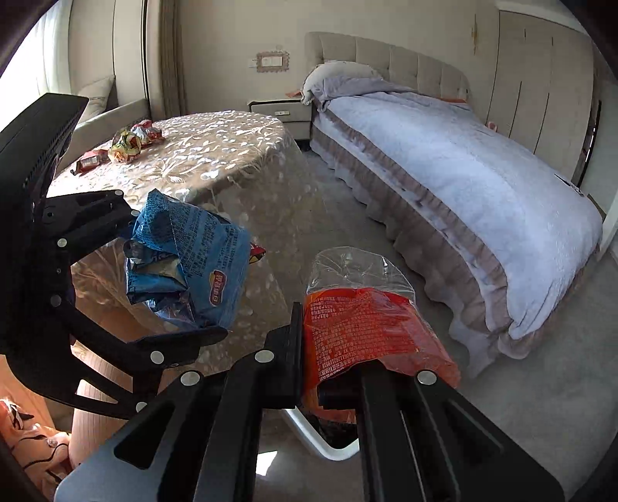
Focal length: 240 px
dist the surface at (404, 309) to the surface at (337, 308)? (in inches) 1.3 inches.
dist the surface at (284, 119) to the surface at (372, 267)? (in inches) 68.0 inches.
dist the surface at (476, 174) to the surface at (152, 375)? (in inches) 29.1 inches.
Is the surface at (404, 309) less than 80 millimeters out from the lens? No.
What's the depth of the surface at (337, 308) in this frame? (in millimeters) 102 millimeters.
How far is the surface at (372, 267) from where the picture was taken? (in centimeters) 14.2 centimeters.
